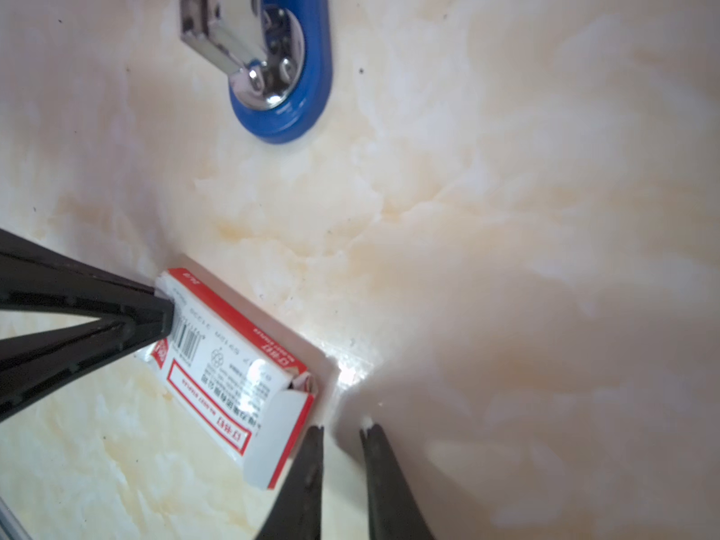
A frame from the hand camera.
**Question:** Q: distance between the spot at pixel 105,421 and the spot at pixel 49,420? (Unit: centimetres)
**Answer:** ~5.9 cm

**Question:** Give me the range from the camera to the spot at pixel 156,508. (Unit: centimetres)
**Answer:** ~14.0 cm

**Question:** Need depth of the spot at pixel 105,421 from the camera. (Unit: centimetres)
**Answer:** ~15.1 cm

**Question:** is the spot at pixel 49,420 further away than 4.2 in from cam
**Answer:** yep

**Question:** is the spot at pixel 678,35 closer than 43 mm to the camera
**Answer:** nope

